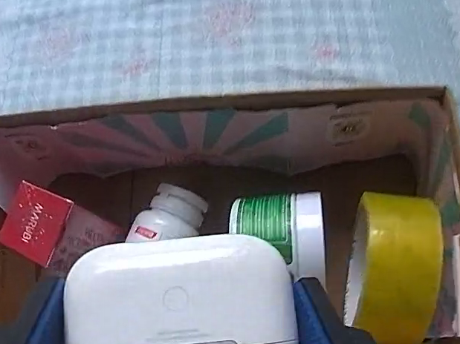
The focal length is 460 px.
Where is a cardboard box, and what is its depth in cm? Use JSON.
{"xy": [342, 144], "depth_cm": 29.2}
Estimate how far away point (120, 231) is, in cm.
32.0
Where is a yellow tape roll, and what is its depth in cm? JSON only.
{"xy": [396, 262], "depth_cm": 21.1}
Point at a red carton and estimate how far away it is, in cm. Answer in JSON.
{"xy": [45, 225], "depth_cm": 25.4}
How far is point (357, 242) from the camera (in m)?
0.286
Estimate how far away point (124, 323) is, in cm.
10.4
